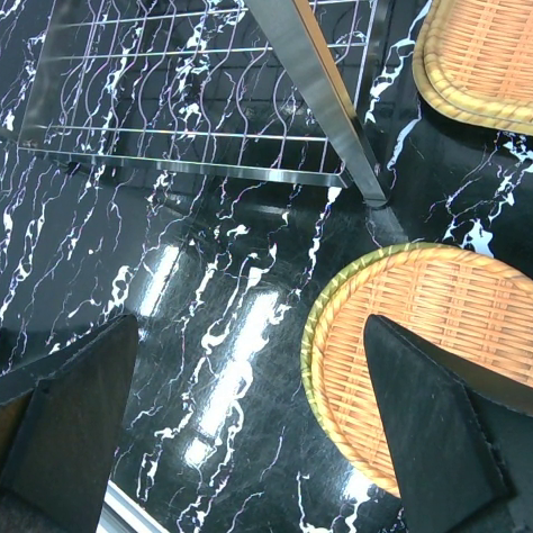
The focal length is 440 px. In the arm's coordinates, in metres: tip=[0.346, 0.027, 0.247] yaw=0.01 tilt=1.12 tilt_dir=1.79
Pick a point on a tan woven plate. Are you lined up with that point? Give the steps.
Tan woven plate: at (506, 61)
Where the gripper would land if it went straight down: (366, 344)
Error right in the image ~ 0.122 m
Error up in the image ~ 0.203 m
Image right, in the arm's axes = (cos(yaw), sin(yaw)) = (cos(0.01), sin(0.01)) = (1.000, 0.010)
Image up, in the arm's axes = (-sin(yaw), cos(yaw)) = (-0.010, 1.000)
Move = error right * image right + error up * image up = 0.122 * (1.000, 0.010) + 0.203 * (-0.010, 1.000) = (0.120, 0.204) m
New position = tip + move = (0.346, 0.027) + (0.120, 0.204) = (0.466, 0.231) m
Distance to move = sqrt(0.120**2 + 0.204**2) = 0.237 m
Lined up (within 0.02 m)? 0.237 >= 0.02, so no
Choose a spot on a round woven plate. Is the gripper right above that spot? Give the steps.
Round woven plate: at (469, 303)
Where the gripper would land if it went straight down: (366, 344)
Error right in the image ~ 0.079 m
Error up in the image ~ 0.026 m
Image right, in the arm's axes = (cos(yaw), sin(yaw)) = (cos(0.01), sin(0.01)) = (1.000, 0.010)
Image up, in the arm's axes = (-sin(yaw), cos(yaw)) = (-0.010, 1.000)
Move = error right * image right + error up * image up = 0.079 * (1.000, 0.010) + 0.026 * (-0.010, 1.000) = (0.079, 0.027) m
New position = tip + move = (0.346, 0.027) + (0.079, 0.027) = (0.425, 0.054) m
Distance to move = sqrt(0.079**2 + 0.027**2) = 0.083 m
Lined up (within 0.02 m)? 0.083 >= 0.02, so no
